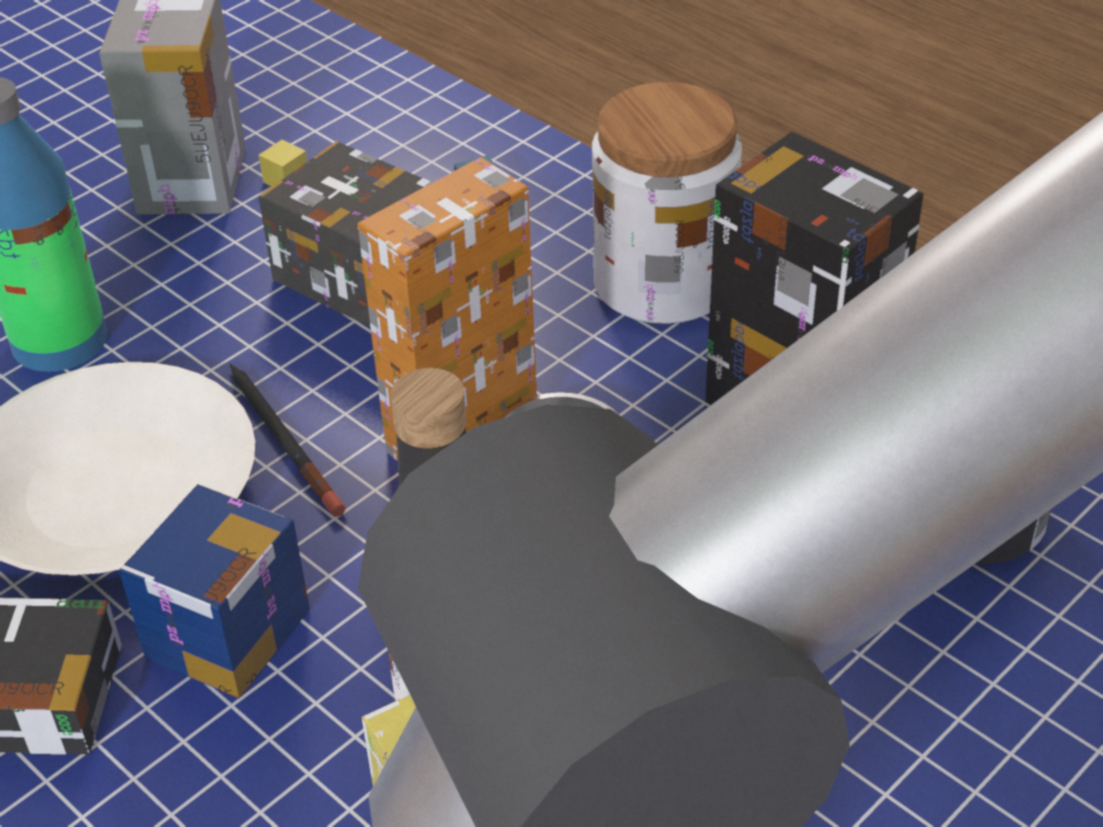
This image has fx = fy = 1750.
Distance (the jar at 659,198, the pen at 288,442) = 10.2 inches
shallower of the point at 256,241 and the pen at 288,442 = the pen at 288,442
estimated depth of the box at 175,105 = 44.6 inches
the plate at 111,461 ↔ the point at 1098,519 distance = 22.0 inches
depth offset the point at 924,228 relative to the jar at 659,198 = 50.0 inches
